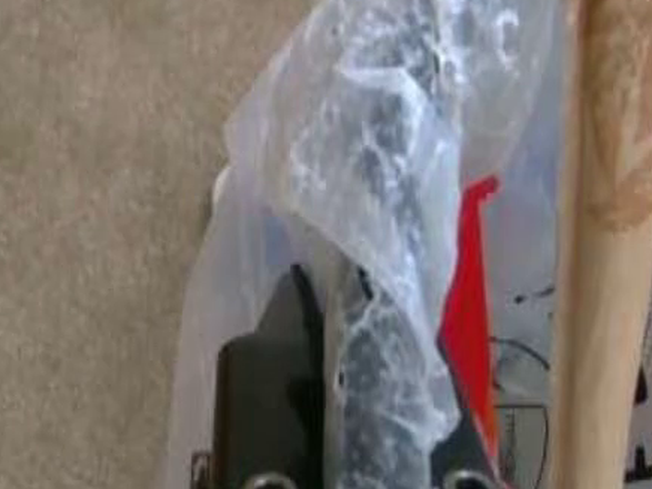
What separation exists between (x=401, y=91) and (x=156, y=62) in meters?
0.534

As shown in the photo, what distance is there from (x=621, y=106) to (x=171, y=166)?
46.5 cm

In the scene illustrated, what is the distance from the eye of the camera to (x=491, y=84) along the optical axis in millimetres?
128

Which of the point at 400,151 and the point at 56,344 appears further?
the point at 56,344

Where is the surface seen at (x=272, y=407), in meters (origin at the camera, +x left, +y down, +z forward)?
(0.009, 0.019, 0.113)

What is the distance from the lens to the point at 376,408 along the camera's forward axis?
0.347 ft

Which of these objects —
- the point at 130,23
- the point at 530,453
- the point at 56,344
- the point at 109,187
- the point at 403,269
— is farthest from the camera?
the point at 130,23

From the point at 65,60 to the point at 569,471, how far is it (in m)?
0.523

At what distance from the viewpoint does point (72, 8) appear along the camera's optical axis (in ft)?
2.034

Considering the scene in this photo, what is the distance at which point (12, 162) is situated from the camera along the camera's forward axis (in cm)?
53.5

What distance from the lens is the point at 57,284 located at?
503 millimetres

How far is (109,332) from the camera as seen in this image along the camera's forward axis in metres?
0.500

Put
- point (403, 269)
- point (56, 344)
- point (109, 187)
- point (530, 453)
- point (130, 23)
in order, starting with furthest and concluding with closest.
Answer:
point (130, 23), point (109, 187), point (56, 344), point (530, 453), point (403, 269)

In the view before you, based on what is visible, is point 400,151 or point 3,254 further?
point 3,254

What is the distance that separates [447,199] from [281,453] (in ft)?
0.130

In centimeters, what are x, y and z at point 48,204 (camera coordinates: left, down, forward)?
(20.8, -2.3, 52.9)

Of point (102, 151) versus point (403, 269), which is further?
point (102, 151)

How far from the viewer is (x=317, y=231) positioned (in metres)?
0.120

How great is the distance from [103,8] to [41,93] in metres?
0.093

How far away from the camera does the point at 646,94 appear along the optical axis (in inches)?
5.91

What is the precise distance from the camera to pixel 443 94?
121 mm

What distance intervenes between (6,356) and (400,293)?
1.400 ft

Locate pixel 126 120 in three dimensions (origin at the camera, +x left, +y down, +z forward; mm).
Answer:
(163, -75, 585)
